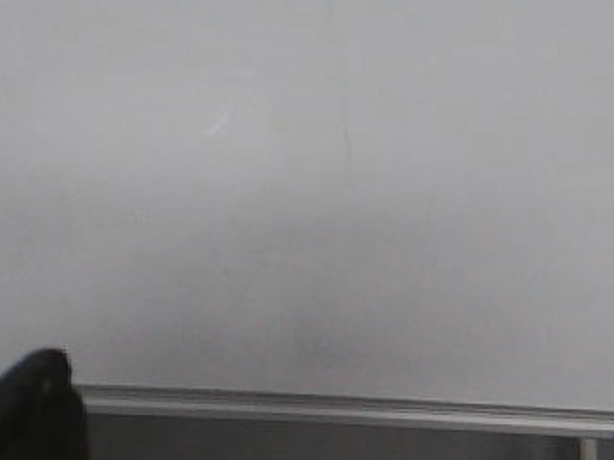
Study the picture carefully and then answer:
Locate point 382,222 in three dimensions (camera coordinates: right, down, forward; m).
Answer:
(0.030, -0.003, 0.369)

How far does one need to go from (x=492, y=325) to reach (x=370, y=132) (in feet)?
0.389

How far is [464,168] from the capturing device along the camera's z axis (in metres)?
0.347

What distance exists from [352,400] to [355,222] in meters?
0.113

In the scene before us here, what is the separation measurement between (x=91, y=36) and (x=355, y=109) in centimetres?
9.6

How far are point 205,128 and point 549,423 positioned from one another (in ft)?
0.737

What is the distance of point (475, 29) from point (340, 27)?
0.046 meters

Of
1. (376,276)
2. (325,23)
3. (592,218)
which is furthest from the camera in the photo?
(376,276)

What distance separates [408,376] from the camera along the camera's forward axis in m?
0.435

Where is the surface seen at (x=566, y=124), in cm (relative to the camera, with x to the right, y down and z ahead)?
(9.4, -3.8, 32.9)

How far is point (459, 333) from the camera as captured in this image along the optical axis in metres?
0.412

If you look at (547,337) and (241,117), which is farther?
(547,337)

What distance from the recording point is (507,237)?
0.369 metres

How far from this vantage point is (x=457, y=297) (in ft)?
1.298

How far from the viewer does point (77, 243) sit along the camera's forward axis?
0.387 meters

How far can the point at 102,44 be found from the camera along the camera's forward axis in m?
0.319

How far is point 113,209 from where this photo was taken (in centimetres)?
37.2

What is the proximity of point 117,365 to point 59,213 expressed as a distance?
9.5 cm

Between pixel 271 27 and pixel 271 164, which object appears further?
pixel 271 164

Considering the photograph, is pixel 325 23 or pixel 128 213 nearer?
pixel 325 23

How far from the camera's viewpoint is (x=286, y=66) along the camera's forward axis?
32.0 cm

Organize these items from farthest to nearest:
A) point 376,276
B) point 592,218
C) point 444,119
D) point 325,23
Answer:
1. point 376,276
2. point 592,218
3. point 444,119
4. point 325,23

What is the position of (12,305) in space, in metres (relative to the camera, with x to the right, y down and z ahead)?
(-0.128, 0.032, 0.414)
